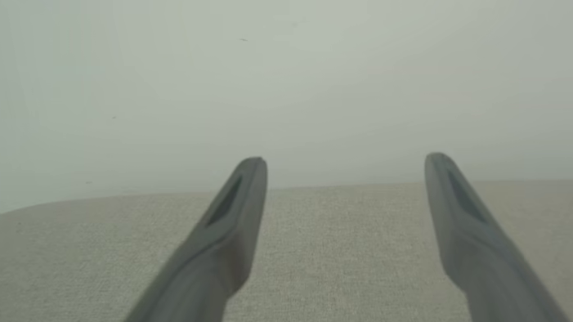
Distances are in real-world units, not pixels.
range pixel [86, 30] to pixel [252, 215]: 24.9 in
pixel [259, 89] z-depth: 25.0 in
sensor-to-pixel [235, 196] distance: 3.8 in
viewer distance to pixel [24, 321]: 13.3 in
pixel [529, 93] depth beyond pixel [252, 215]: 20.1 in
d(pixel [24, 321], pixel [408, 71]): 21.0 in
